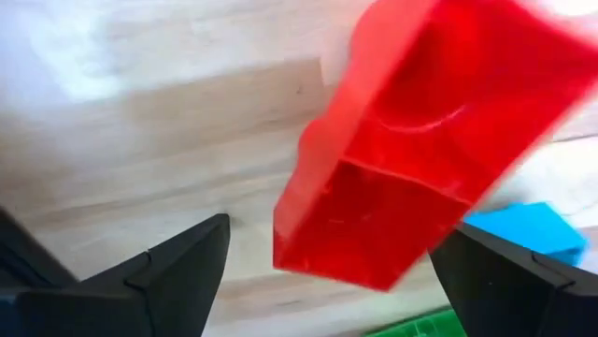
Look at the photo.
* **the blue block located at (523, 229) L-R distance from jaws (centimeters):** right: 6
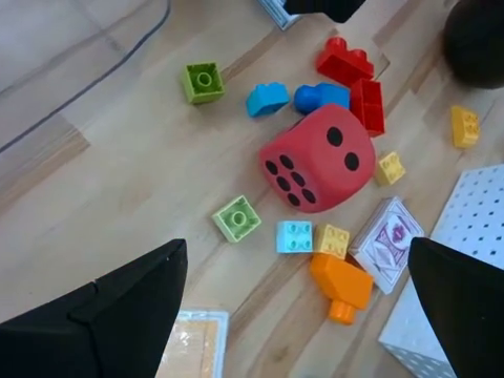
* **the white perforated tray located at (499, 242) L-R distance from jaws (centimeters):** right: 23
